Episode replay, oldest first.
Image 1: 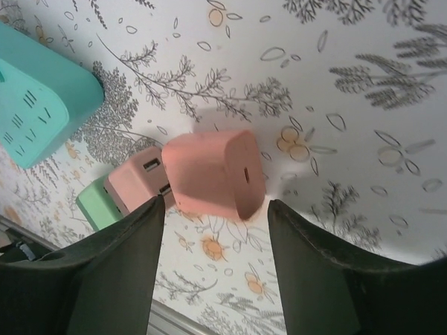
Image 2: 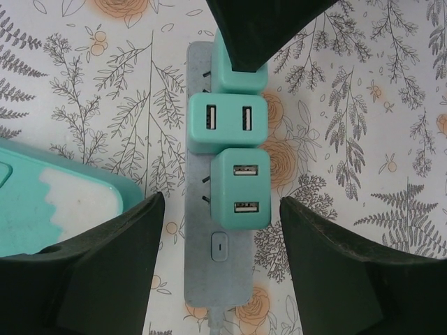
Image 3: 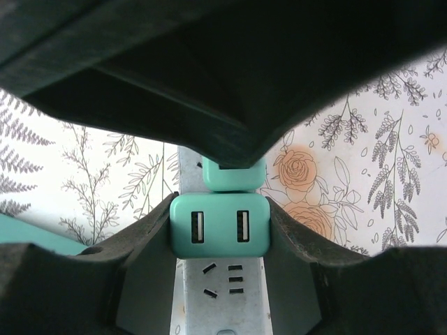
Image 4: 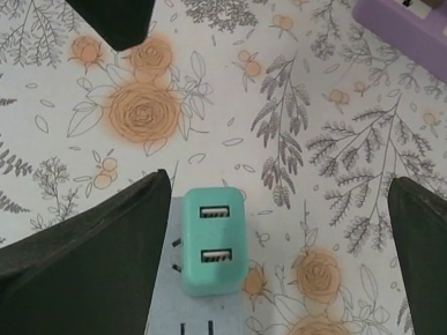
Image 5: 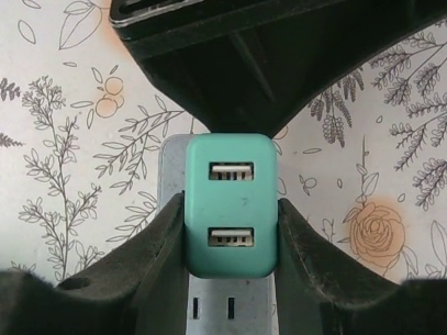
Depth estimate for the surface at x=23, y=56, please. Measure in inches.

I'd say 7.6 inches.

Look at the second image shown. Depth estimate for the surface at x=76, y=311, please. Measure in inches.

2.6 inches from the camera.

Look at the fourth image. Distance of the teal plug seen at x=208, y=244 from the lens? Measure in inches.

Somewhere near 7.5 inches.

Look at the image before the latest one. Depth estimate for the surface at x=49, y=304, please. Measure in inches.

Close to 3.2 inches.

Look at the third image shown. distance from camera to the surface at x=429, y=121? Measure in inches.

About 7.5 inches from the camera.

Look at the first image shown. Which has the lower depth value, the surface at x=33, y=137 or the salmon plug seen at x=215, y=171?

Closer: the salmon plug seen at x=215, y=171

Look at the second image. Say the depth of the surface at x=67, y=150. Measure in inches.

It's 7.6 inches away.

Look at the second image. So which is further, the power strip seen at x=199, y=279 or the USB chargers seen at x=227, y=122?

The power strip is farther.

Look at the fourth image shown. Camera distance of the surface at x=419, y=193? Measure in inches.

Approximately 4.7 inches.

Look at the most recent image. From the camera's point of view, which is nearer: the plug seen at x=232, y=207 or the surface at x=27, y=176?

Should be the plug seen at x=232, y=207.

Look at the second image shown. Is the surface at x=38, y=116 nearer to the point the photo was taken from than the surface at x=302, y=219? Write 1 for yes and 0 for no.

0

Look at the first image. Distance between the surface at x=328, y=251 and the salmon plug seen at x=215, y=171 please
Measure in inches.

approx 2.6 inches

